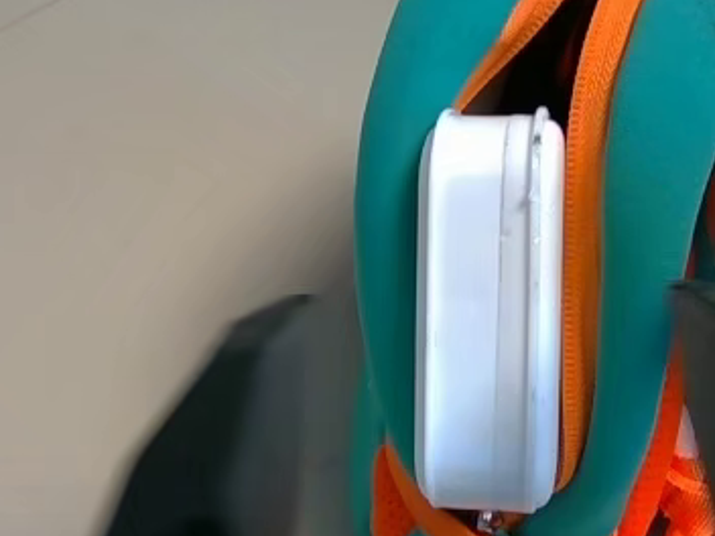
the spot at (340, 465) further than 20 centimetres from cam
Yes.
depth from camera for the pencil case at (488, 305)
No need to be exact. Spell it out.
Sixteen centimetres.
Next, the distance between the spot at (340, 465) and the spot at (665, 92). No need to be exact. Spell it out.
Twenty-three centimetres.
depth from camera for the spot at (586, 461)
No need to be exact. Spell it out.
Eighteen centimetres.
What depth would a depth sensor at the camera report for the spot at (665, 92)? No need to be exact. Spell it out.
Fifteen centimetres.
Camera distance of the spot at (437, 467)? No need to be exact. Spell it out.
Seventeen centimetres.
